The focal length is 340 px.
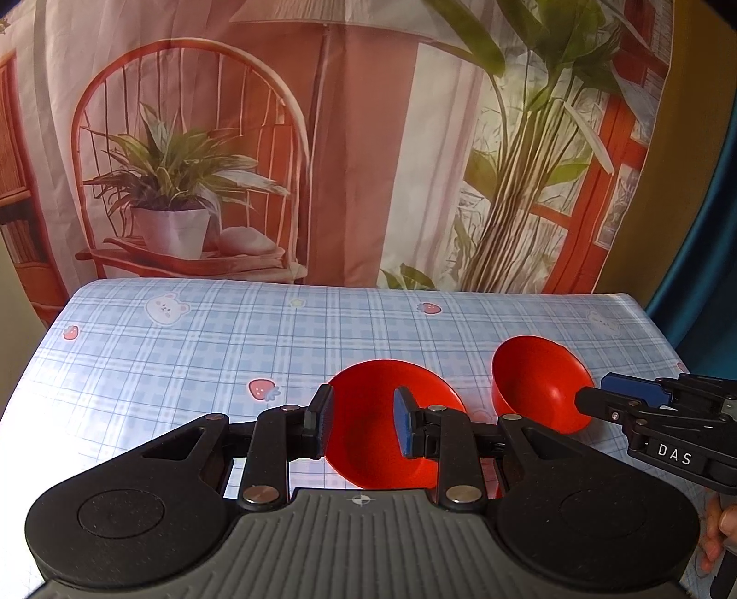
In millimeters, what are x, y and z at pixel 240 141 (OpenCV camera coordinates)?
(-159, -221, 392)

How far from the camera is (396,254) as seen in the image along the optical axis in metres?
0.522

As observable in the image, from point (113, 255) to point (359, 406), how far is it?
53.9 cm

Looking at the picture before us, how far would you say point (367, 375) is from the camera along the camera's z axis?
0.283m

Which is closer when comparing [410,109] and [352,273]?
[410,109]

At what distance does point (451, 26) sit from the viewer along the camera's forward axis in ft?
0.958

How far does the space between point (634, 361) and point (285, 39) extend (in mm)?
633

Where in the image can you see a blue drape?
(705, 231)

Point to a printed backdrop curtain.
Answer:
(346,138)

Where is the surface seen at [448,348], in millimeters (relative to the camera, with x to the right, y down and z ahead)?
(98, 43, 376)

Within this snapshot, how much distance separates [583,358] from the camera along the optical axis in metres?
0.380

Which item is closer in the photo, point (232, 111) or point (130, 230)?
point (232, 111)

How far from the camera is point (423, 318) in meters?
0.411

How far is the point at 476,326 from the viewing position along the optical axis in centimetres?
41.0

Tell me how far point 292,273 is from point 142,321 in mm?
256

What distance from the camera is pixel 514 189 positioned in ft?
1.432

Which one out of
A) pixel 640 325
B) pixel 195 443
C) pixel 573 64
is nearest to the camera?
pixel 195 443

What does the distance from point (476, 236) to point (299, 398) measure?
0.353 metres

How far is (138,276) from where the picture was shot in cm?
53.2
